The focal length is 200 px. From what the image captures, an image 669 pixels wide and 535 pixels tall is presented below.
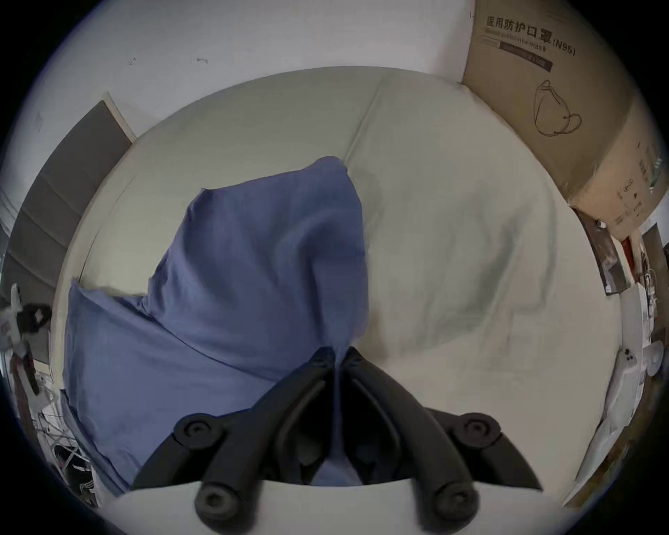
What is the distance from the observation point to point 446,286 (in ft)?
0.413

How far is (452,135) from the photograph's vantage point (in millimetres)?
205

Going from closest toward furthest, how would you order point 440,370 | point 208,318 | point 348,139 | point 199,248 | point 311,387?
point 311,387 < point 440,370 < point 208,318 < point 199,248 < point 348,139

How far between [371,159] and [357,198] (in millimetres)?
64

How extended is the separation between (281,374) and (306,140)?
0.241 m

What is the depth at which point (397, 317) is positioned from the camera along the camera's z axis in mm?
121

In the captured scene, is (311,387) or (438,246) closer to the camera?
(311,387)

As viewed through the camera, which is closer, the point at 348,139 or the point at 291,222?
the point at 291,222

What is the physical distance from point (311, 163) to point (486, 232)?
0.595 feet

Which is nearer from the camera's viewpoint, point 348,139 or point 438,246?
point 438,246

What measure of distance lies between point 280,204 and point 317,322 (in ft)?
0.331

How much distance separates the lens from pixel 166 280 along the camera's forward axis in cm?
14.7

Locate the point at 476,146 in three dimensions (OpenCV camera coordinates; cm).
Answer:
(20.1, -17.2, 19.7)

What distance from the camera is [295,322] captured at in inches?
4.93

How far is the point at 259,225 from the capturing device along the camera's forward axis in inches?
5.97

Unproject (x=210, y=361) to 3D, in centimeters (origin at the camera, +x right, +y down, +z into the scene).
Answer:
(-9.5, 7.2, 12.2)

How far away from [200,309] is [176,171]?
0.249 metres

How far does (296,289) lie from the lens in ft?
0.430

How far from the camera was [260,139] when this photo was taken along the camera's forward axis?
0.219 metres

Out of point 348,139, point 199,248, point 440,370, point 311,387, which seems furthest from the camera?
point 348,139

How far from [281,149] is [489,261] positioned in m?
0.242

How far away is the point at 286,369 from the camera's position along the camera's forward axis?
11.4cm

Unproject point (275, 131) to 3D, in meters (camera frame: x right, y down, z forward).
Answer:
(-0.082, -0.188, 0.224)
